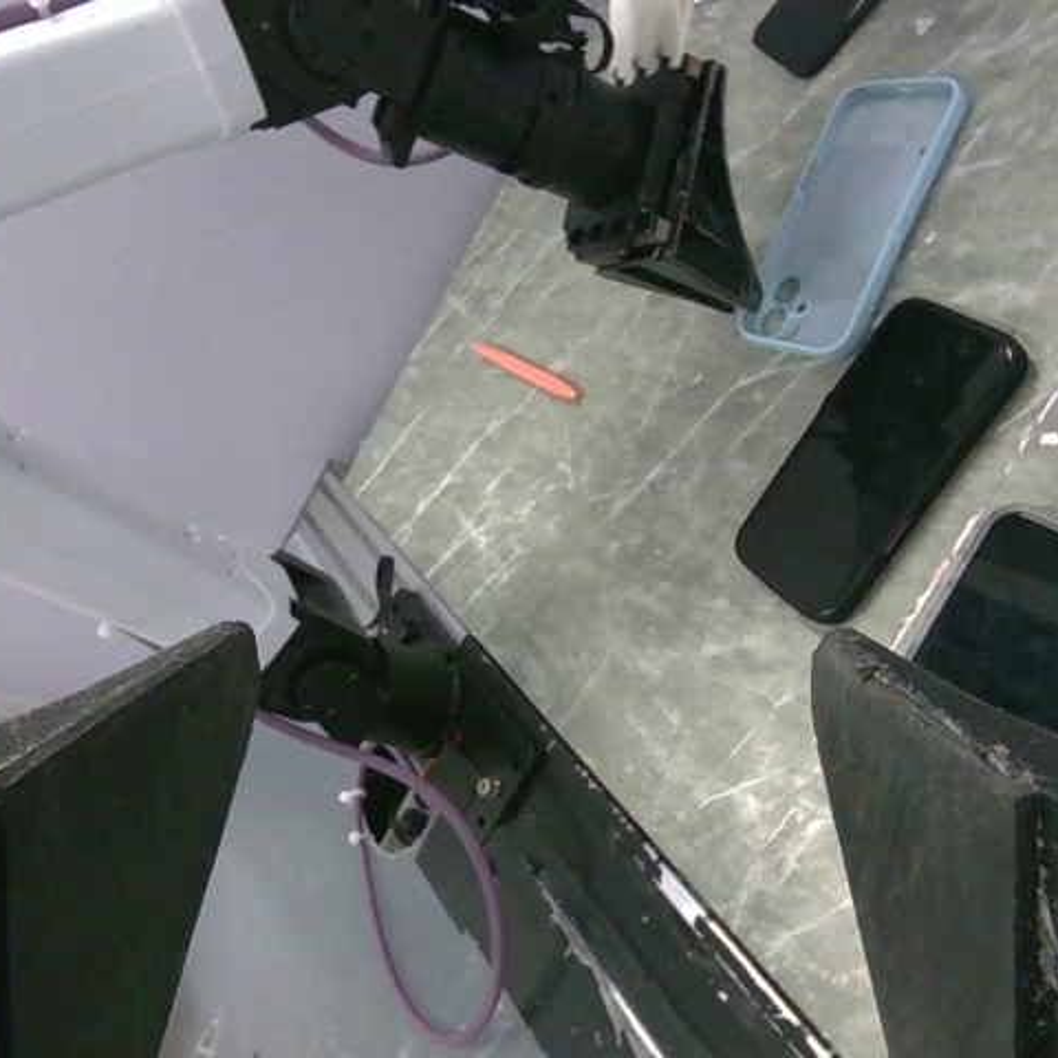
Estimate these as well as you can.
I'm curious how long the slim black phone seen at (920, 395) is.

150 mm

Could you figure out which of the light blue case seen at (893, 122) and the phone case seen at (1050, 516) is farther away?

the light blue case

